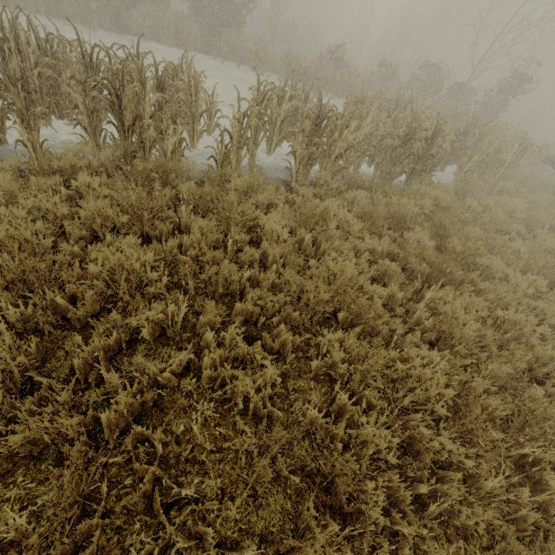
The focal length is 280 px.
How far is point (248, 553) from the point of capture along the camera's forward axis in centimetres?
187

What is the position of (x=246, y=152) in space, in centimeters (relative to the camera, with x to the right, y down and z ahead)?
(-66, -270, 598)

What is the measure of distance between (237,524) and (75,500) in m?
1.16

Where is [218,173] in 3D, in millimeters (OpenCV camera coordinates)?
(-1113, -1971, 5277)

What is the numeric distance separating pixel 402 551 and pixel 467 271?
5.27 meters

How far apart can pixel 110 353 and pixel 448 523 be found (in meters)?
3.55

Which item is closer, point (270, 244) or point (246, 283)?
point (246, 283)

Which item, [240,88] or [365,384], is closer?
[365,384]

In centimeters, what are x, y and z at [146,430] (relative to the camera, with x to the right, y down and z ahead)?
(-116, 136, 246)

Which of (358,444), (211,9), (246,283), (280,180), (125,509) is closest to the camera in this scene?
(125,509)

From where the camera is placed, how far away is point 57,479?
1.90 metres

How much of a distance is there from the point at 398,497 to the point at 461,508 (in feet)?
1.68

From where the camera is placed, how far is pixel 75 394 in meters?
2.54

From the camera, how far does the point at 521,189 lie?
10.6 m

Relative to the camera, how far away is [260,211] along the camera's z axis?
16.9ft

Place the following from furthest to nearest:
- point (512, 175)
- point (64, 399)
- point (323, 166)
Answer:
point (512, 175) → point (323, 166) → point (64, 399)

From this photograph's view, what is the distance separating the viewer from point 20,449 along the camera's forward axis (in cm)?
203

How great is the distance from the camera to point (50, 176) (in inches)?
173

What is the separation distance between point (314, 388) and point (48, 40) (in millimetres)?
8516

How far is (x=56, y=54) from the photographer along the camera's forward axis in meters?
5.96

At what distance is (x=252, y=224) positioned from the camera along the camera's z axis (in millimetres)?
5000

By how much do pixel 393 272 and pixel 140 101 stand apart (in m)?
5.48

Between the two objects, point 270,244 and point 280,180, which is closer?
point 270,244
